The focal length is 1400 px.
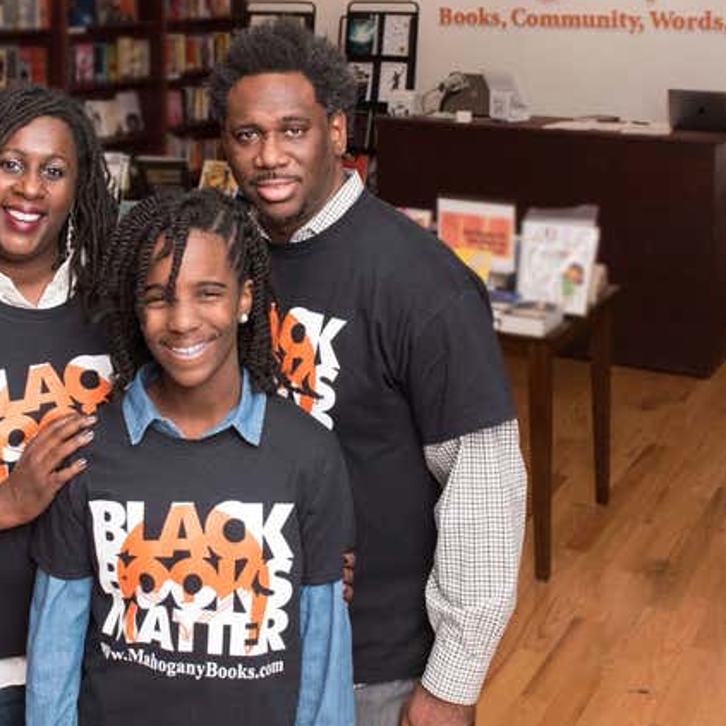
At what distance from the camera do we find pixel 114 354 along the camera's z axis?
172cm

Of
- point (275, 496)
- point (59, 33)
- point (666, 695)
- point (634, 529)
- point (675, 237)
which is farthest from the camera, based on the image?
point (59, 33)

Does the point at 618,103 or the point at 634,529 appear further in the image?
the point at 618,103

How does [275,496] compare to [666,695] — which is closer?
[275,496]

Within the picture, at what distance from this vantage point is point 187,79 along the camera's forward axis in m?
9.55

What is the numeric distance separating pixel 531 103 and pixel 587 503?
4208 mm

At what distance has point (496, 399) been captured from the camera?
172 cm

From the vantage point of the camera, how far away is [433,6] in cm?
884

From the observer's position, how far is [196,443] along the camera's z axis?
64.2 inches

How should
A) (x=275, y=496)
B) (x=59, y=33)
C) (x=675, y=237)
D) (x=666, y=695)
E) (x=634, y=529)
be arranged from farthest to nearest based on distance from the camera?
(x=59, y=33) > (x=675, y=237) > (x=634, y=529) > (x=666, y=695) > (x=275, y=496)

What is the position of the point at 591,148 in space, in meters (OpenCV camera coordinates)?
(1.08, -1.02, 6.61)

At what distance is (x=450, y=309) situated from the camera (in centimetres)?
172

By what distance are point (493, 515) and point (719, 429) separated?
428cm

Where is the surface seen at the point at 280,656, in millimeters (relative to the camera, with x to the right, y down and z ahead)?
(-96, 342, 1634)

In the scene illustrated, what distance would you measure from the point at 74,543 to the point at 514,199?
5.48 m

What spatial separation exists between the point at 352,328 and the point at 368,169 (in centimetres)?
657

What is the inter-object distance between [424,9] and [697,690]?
610cm

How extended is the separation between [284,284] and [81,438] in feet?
1.12

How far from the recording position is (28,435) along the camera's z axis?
1723 mm

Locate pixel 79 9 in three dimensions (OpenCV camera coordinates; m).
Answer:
(-1.73, -2.16, 8.52)

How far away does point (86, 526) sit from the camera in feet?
5.37

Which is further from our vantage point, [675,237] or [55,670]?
[675,237]

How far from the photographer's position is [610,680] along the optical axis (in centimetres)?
370
